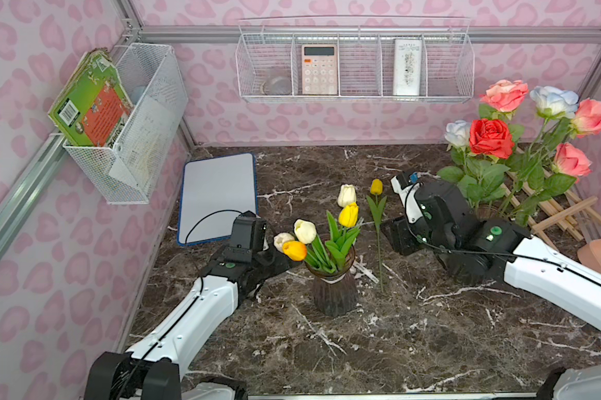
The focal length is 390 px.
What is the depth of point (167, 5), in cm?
93.6
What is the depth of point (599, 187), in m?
1.105
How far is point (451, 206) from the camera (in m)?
0.569
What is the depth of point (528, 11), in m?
0.952
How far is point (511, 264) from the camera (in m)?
0.515
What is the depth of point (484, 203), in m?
0.786
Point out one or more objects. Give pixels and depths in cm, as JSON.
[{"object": "orange tulip", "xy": [294, 250], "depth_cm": 64.9}, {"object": "wooden easel", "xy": [559, 212], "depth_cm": 102.2}, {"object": "red rose", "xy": [492, 137], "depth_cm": 67.3}, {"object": "white remote control", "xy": [407, 51], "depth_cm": 93.7}, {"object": "green red booklet", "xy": [92, 106], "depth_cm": 73.2}, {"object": "pink calculator", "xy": [319, 61], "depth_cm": 95.3}]
